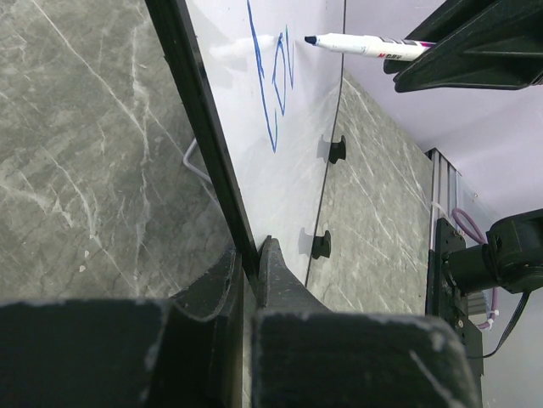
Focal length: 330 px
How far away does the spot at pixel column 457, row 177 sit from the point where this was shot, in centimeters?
69.2 cm
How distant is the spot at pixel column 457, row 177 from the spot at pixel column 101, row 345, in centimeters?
78.1 cm
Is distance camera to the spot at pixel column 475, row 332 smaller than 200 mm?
No
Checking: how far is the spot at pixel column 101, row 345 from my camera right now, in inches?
1.3 in
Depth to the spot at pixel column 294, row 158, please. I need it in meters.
0.197 m
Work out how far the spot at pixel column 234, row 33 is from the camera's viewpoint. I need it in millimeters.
99 mm
